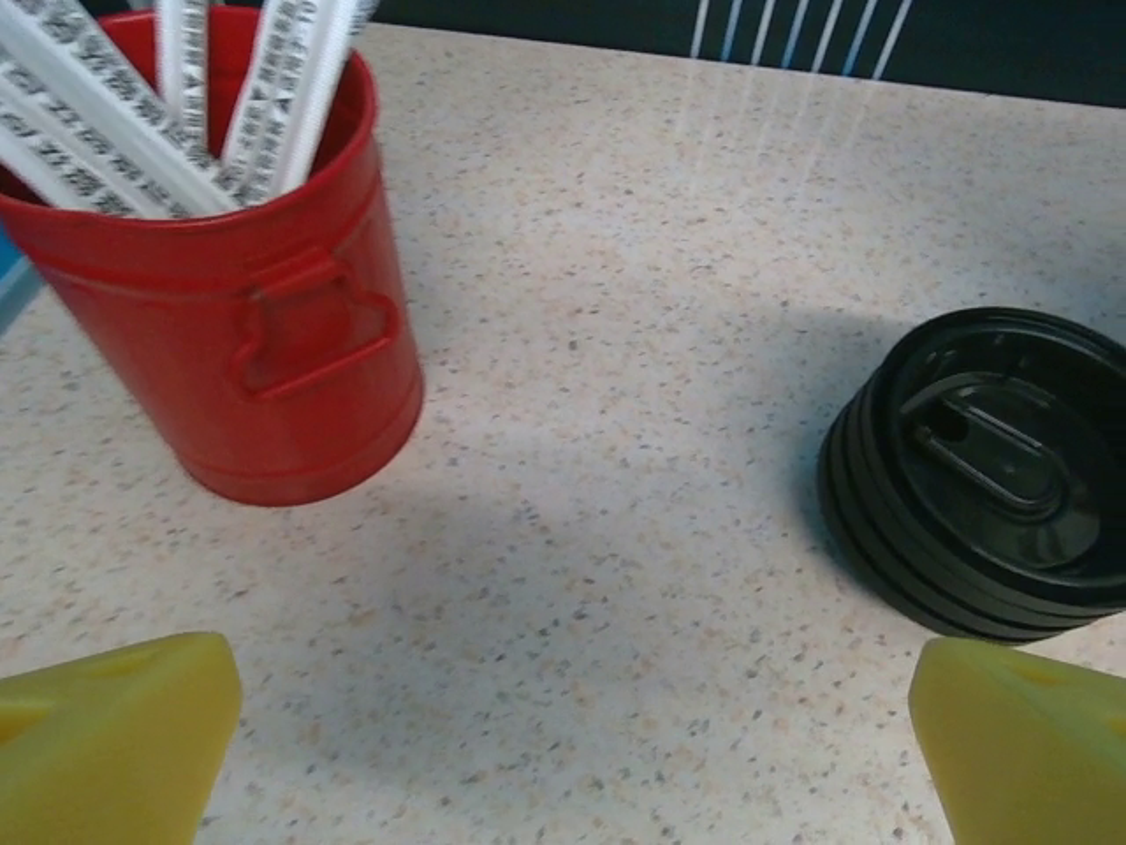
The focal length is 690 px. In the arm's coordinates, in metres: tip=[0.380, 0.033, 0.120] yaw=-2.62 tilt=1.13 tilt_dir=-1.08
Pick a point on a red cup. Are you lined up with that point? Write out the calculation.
Red cup: pixel (252, 326)
Going straight down, the gripper lands at: (545, 803)
Gap right in the image ≈ -0.075 m
Gap up in the image ≈ 0.086 m
Image right, in the arm's axes = (cos(yaw), sin(yaw)) = (cos(-2.62), sin(-2.62)) = (-0.867, -0.498)
Image up, in the arm's axes = (-sin(yaw), cos(yaw)) = (0.498, -0.867)
Move = gap right × image right + gap up × image up = -0.075 × (-0.867, -0.498) + 0.086 × (0.498, -0.867) = (0.108, -0.037) m
Goal = tip + move = (0.380, 0.033) + (0.108, -0.037) = (0.488, -0.004) m
Distance to move = √(0.108² + (-0.037)²) = 0.114 m
Lined up (within 0.02 m)? 0.114 ≥ 0.02, so no
